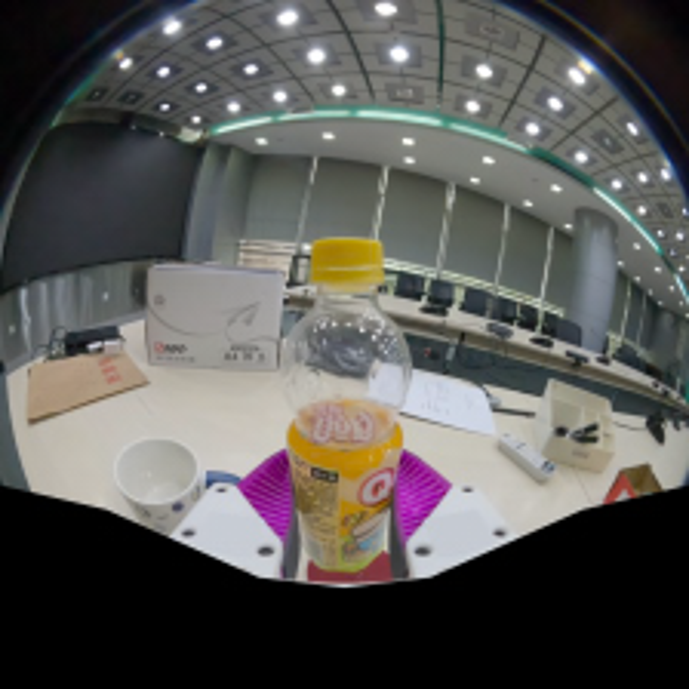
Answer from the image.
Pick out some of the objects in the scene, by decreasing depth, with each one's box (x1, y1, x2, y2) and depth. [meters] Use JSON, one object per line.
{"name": "black office chair", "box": [541, 314, 560, 338], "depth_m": 4.895}
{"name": "black office chair", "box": [517, 305, 538, 332], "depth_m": 4.893}
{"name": "black office chair", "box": [428, 280, 455, 308], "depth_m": 4.800}
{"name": "black office chair", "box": [492, 298, 517, 326], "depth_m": 4.714}
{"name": "black office chair", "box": [458, 289, 489, 317], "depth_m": 4.675}
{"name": "black office chair", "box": [394, 271, 424, 301], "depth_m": 4.670}
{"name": "black office chair", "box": [554, 320, 581, 348], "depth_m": 2.562}
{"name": "black electronic device", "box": [486, 323, 514, 338], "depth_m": 1.671}
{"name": "white paper sheet", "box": [403, 372, 495, 437], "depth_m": 0.577}
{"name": "white cardboard box", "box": [145, 265, 283, 369], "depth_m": 0.500}
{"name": "white power strip", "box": [498, 434, 557, 483], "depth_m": 0.392}
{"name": "white cup", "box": [114, 440, 206, 535], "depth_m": 0.222}

